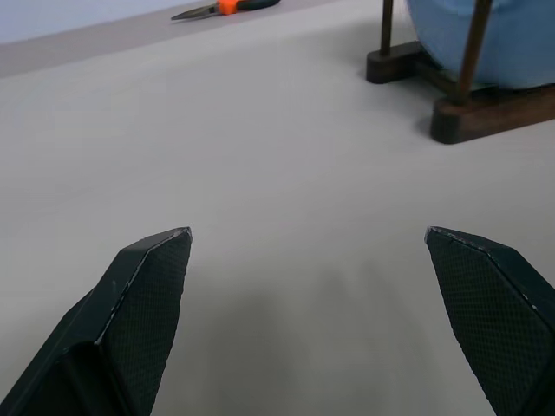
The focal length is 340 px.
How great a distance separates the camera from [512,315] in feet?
0.214

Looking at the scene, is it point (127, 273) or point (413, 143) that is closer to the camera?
point (127, 273)

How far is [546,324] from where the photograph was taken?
5.7 centimetres

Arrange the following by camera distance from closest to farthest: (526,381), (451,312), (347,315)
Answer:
(526,381) → (451,312) → (347,315)

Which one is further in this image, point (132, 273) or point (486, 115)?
point (486, 115)

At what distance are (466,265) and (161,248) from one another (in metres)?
0.073

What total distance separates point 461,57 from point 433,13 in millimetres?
33

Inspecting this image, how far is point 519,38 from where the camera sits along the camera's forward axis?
16.9 centimetres

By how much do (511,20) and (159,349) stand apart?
207 millimetres

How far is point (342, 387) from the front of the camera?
4.02 inches

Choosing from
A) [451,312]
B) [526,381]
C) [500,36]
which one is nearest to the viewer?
[526,381]

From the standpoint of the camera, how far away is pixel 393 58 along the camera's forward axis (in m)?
0.257

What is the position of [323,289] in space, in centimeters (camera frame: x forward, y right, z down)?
(13.4, 1.8, 3.1)

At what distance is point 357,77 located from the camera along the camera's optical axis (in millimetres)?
282

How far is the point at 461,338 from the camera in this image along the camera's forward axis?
8.3 centimetres

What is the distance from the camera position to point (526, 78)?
0.613 feet

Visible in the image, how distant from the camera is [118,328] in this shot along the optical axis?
6.0 centimetres

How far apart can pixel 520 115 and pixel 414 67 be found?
0.094 m

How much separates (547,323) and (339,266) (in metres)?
0.086

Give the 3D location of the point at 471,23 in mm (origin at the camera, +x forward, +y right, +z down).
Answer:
(170, 98, -94)

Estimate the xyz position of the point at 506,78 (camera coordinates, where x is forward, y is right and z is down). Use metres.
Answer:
(0.190, 0.130, -0.074)
